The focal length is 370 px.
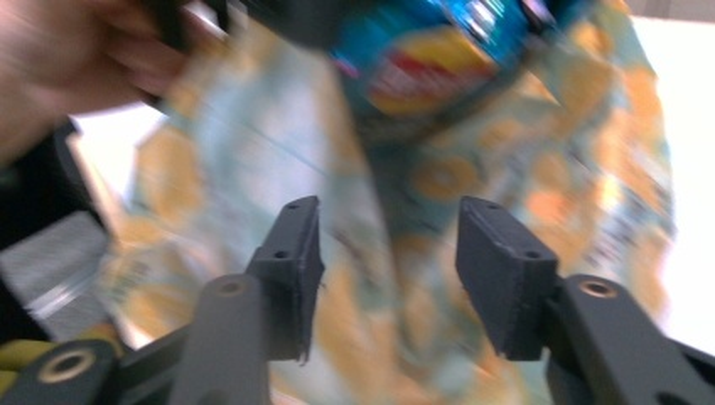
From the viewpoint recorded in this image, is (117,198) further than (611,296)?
Yes

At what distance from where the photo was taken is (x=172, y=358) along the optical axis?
63mm

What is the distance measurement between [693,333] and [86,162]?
54.4cm

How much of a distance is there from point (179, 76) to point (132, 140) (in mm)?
299

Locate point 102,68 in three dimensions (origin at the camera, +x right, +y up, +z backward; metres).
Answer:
(-0.125, 0.066, -0.179)

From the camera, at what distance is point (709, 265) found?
192 millimetres

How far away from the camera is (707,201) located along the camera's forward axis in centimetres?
21.8

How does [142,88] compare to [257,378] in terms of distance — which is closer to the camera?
[257,378]

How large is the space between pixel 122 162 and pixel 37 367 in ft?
1.324

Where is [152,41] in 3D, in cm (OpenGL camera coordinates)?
(-9.2, 7.2, -16.4)

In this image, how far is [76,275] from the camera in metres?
1.219

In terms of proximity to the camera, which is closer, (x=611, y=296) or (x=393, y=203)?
(x=611, y=296)

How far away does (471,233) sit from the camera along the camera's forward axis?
0.300ft

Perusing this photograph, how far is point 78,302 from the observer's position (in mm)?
1146

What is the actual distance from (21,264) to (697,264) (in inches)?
69.82

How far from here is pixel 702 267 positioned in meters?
0.192

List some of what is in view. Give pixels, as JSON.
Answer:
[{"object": "chips bag", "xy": [422, 68]}, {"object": "blurred cloth bag", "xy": [591, 169]}]

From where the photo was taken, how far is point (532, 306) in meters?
0.071
